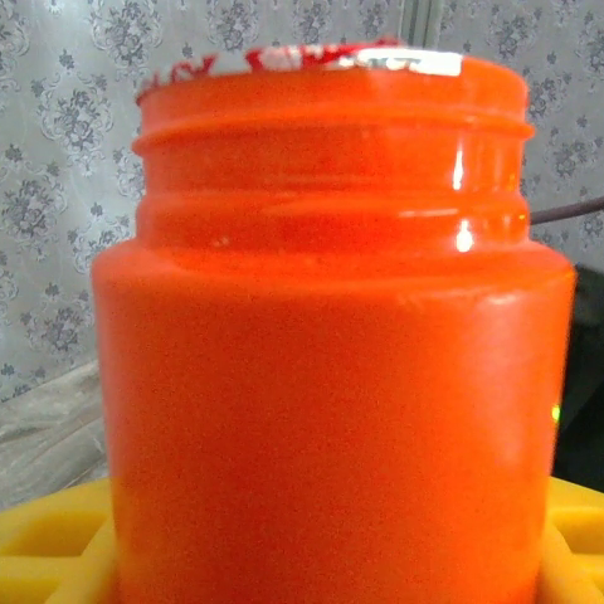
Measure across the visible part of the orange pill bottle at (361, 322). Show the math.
Actual span ≈ 5.4 cm
Endpoints: (97, 322), (570, 322)
Span in pixels = 570 - 97 = 473 px
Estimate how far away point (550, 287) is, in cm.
5.2
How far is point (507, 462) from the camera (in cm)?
5.3
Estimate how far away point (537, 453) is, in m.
0.056
